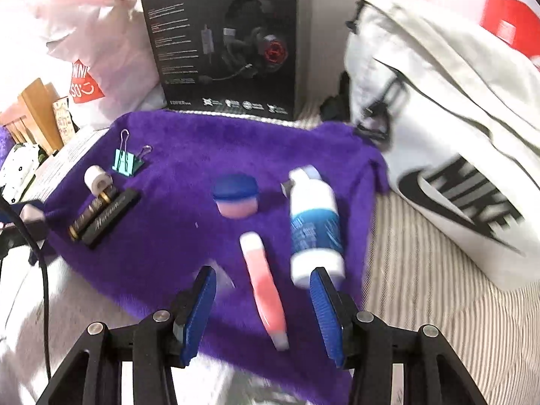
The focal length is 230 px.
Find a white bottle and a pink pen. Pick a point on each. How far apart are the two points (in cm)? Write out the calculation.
White bottle: pixel (313, 207), depth: about 16.2 cm
Pink pen: pixel (267, 300), depth: about 14.8 cm
Gap in the image plane: about 7.1 cm
Depth gap = 16.2 - 14.8 = 1.4 cm
Total distance = sqrt(gap in the image plane^2 + depth gap^2) = sqrt(7.1^2 + 1.4^2) = 7.2 cm
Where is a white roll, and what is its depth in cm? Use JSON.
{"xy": [96, 179], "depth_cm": 20.7}
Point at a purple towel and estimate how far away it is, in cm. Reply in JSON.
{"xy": [150, 256], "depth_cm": 18.2}
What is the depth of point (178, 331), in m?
0.069
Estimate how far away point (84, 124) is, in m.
0.315
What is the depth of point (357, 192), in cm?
18.2
